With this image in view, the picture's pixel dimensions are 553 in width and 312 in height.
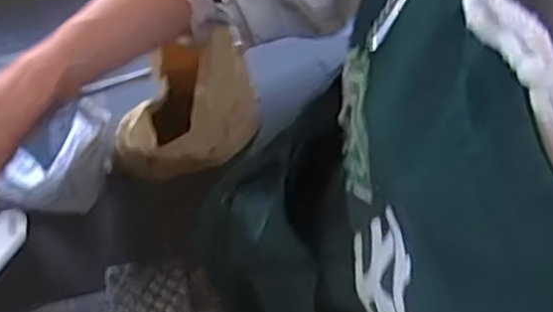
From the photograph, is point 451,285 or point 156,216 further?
point 156,216

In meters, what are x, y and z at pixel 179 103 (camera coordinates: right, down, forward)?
(-0.140, -0.075, 1.008)

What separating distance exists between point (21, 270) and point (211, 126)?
61.2cm

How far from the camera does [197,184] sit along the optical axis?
164.3 cm

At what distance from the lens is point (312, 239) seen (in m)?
0.490

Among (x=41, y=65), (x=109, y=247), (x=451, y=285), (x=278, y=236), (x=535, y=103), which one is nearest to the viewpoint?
(x=535, y=103)

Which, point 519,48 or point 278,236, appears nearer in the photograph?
point 519,48

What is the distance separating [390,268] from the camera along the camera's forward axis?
335 mm

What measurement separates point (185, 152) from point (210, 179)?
504mm

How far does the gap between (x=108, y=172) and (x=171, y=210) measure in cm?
24.8

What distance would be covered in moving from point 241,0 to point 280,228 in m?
0.175

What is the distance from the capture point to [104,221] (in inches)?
61.76

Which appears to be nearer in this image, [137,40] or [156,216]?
[137,40]

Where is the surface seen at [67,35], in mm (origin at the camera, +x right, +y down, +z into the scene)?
(-117, -67, 384)

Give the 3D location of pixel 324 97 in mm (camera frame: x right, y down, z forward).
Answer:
(32, -40, 493)

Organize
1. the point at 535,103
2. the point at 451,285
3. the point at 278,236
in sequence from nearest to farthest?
1. the point at 535,103
2. the point at 451,285
3. the point at 278,236

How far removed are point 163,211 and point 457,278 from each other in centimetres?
139.6

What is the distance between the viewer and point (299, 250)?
19.52 inches

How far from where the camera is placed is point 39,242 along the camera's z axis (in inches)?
58.40

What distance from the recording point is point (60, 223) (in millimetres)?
1496

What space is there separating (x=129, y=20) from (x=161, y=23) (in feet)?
0.066

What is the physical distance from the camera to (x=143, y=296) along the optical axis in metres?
1.254

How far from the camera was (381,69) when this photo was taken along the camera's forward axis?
320 mm
